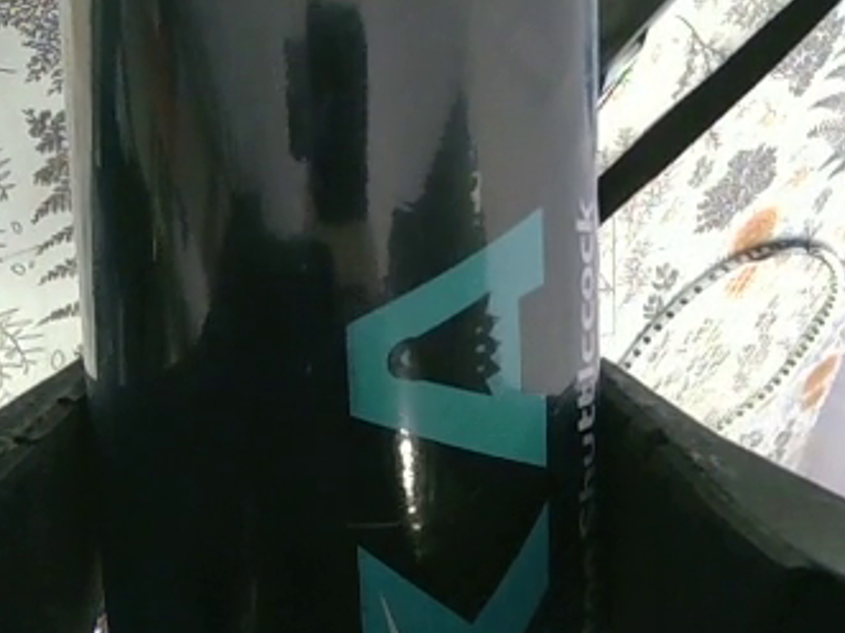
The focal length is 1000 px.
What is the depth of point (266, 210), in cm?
9.7
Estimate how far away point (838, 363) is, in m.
0.837
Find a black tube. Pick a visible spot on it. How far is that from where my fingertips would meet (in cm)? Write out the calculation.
Where the fingertips would meet: pixel (348, 371), depth ≈ 14.9 cm
Black tube: pixel (333, 29), depth ≈ 9.5 cm
Forward = object depth - fingertip depth = 9.5 - 14.9 = -5.4 cm
Right of the fingertips ≈ -0.1 cm
Down from the fingertips ≈ -4.0 cm
Total distance = sqrt(forward^2 + right^2 + down^2) = sqrt((-5.4)^2 + (-0.1)^2 + (-4.0)^2) = 6.7 cm
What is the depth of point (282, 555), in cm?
10.0
